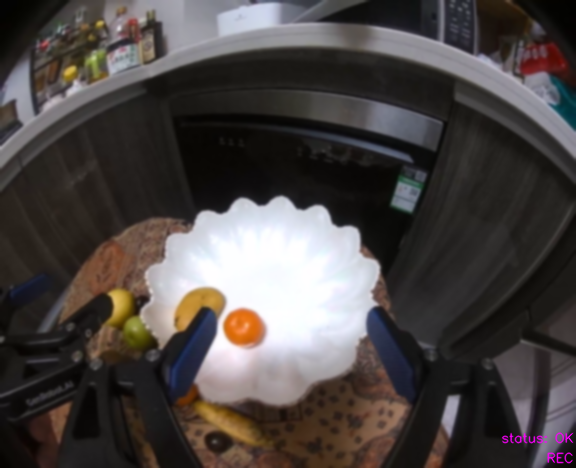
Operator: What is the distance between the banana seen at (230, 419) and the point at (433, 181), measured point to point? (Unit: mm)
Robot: roughly 425 millimetres
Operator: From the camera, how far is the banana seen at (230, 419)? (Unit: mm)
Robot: Looks like 170 millimetres.
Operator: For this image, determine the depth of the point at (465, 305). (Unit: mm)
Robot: Estimated at 415 millimetres.
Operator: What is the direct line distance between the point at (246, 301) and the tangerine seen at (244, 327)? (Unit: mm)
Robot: Roughly 63 millimetres.
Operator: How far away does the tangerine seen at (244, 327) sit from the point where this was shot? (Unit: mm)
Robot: The depth is 228 millimetres.
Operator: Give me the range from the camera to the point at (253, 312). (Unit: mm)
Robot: Its depth is about 240 millimetres.
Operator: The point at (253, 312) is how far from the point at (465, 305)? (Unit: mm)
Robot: Roughly 516 millimetres in a straight line.
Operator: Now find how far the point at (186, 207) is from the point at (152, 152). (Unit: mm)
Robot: Looks like 236 millimetres.
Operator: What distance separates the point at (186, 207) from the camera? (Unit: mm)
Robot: Roughly 679 millimetres from the viewpoint.
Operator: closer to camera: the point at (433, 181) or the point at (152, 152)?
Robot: The point at (433, 181), it seems.
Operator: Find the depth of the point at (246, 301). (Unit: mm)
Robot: Roughly 289 millimetres from the viewpoint.
